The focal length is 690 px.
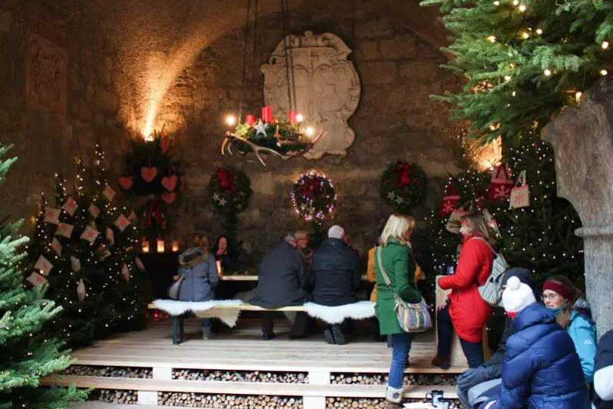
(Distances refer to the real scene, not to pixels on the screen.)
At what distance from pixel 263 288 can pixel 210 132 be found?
3457 mm

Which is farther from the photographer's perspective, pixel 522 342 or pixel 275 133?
pixel 275 133

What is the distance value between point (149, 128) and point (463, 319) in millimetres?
5761

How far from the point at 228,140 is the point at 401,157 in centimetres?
339

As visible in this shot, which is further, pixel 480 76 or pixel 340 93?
pixel 340 93

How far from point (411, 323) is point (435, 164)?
449 cm

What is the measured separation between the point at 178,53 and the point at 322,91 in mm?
1991

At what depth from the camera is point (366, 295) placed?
294 inches

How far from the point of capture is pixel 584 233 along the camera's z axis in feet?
13.5

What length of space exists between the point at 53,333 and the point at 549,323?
15.2ft

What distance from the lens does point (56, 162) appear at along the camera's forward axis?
269 inches

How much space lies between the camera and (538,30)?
10.9ft

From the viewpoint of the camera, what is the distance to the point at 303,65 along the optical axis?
9282 millimetres

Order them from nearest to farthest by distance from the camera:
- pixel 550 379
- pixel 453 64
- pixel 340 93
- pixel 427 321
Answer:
1. pixel 550 379
2. pixel 453 64
3. pixel 427 321
4. pixel 340 93

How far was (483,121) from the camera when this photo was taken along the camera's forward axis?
12.5ft

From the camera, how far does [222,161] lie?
943 cm

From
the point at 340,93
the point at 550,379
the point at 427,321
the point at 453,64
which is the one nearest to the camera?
the point at 550,379

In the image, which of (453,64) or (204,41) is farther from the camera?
(204,41)

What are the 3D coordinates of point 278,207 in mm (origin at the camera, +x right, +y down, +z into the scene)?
(-375, 35, 9331)

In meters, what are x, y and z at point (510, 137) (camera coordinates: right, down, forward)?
(1.15, -0.38, 3.91)

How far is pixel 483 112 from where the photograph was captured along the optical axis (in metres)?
3.72

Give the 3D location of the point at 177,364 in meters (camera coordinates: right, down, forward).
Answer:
(-1.07, 1.33, 5.69)

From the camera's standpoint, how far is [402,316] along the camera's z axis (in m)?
4.85
